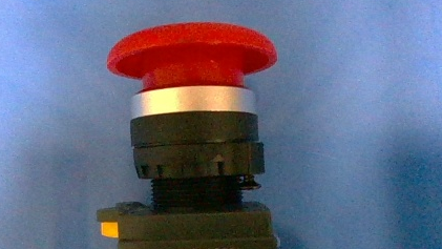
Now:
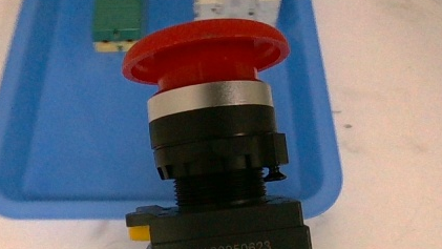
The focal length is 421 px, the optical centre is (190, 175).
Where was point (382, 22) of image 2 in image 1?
out of view
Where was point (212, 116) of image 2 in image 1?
moved
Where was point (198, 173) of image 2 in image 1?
moved
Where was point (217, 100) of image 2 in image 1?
moved
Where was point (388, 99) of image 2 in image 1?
out of view
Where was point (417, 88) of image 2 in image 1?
out of view
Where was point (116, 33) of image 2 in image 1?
out of view
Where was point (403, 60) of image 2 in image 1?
out of view
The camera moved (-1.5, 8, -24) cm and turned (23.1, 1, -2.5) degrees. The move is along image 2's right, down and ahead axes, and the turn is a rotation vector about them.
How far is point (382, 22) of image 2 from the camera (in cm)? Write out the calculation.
Same point in image 1: out of view, so can't triangulate
Estimated depth ≈ 41.1 cm
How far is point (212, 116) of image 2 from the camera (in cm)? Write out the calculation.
Same point in image 1: it moved, so can't triangulate
Estimated depth ≈ 8.1 cm
